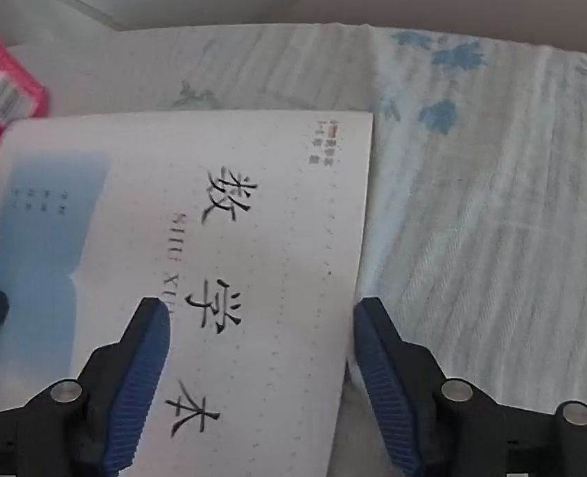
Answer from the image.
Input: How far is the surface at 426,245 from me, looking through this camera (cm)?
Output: 13.6
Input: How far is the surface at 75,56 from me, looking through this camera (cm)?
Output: 24.4
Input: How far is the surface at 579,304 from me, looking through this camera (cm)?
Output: 11.4
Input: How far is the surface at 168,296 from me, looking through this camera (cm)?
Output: 14.6
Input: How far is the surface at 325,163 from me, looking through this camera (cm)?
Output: 15.0
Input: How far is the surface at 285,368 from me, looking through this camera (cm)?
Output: 13.0
